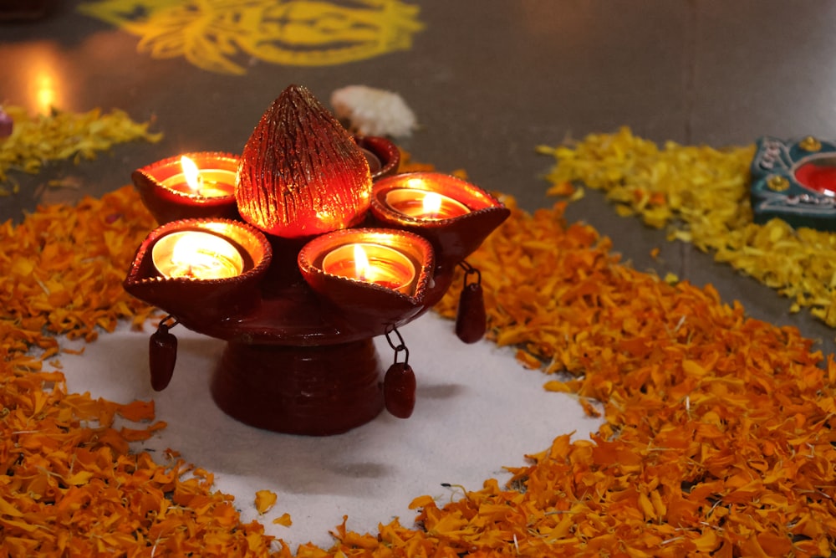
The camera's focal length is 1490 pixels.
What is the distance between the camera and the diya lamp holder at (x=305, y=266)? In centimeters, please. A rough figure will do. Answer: roughly 58 centimeters
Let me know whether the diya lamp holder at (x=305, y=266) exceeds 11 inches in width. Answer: no
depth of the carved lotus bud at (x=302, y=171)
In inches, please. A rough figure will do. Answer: roughly 23 inches
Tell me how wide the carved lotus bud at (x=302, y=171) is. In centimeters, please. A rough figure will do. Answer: roughly 6 centimeters
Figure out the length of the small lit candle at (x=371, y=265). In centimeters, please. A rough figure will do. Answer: roughly 4 centimeters
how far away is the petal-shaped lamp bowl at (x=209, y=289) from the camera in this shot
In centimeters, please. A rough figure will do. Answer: roughly 56 centimeters
